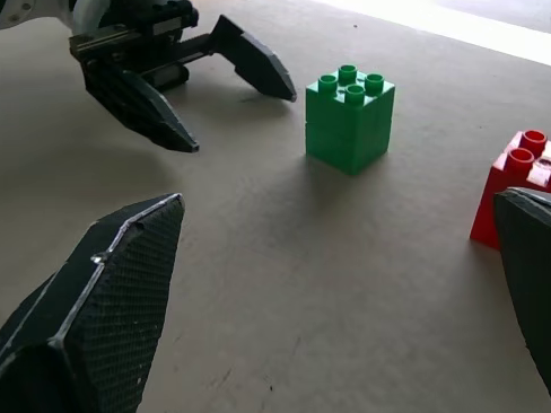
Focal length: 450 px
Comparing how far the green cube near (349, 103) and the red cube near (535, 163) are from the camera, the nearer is the red cube.
